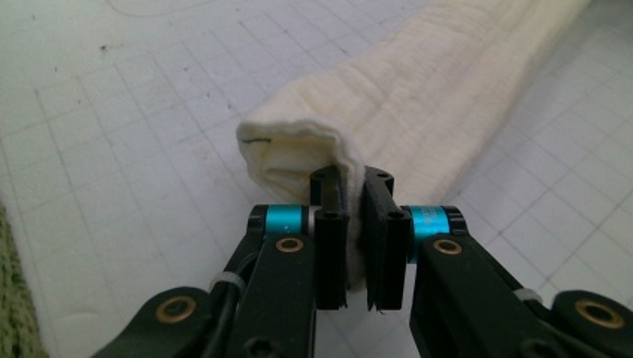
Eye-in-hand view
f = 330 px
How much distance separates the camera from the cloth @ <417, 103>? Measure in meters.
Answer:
0.160 meters
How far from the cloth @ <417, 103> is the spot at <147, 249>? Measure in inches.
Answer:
5.4 inches
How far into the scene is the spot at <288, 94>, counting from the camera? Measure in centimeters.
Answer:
13.4 centimeters
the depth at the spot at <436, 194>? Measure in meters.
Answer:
0.133 meters
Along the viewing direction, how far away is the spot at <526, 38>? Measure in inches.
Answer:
8.2 inches
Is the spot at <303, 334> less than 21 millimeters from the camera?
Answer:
No
